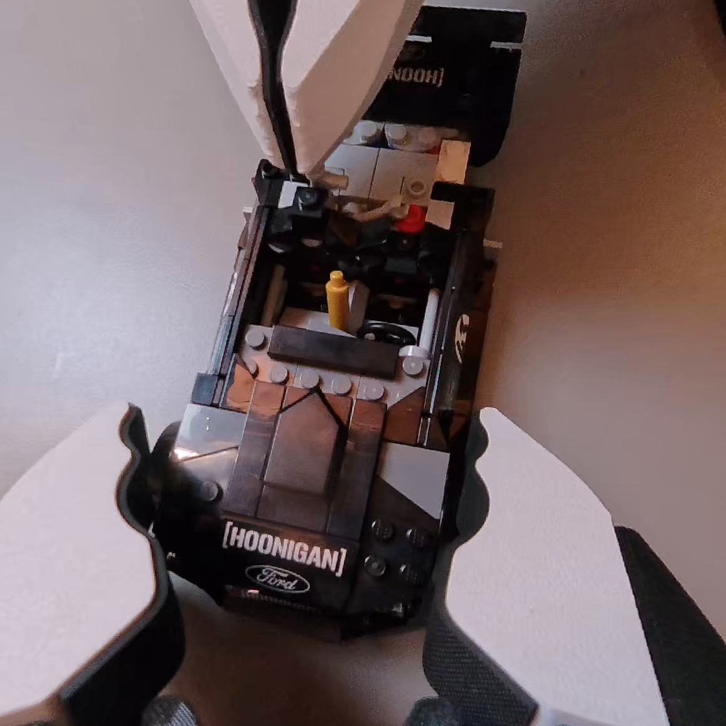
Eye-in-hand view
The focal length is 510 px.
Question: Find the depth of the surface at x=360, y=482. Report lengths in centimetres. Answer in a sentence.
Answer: The z-distance from the camera to the surface at x=360, y=482 is 11.3 centimetres.

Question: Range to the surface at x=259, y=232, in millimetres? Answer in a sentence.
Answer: The estimated depth of the surface at x=259, y=232 from the camera is 140 millimetres.

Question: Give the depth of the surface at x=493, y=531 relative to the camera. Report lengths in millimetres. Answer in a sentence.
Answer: Seen from the camera, the surface at x=493, y=531 lies at a depth of 84 millimetres.

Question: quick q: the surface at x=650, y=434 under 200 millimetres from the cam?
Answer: yes

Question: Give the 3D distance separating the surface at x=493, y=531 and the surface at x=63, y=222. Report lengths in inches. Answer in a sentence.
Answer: The vector from the surface at x=493, y=531 to the surface at x=63, y=222 has a length of 6.7 inches.

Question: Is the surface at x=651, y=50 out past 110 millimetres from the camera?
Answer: yes

